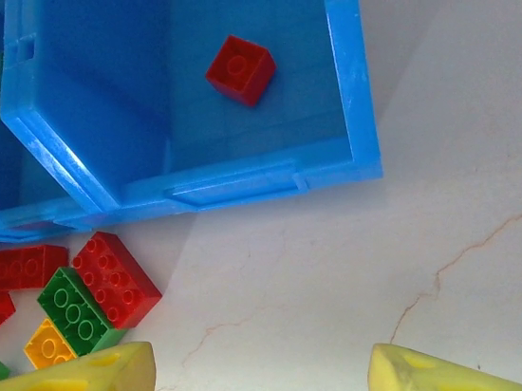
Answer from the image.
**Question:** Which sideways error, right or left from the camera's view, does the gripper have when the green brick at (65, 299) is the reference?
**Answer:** right

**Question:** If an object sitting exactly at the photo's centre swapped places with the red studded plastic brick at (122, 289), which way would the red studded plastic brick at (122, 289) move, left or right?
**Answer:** right

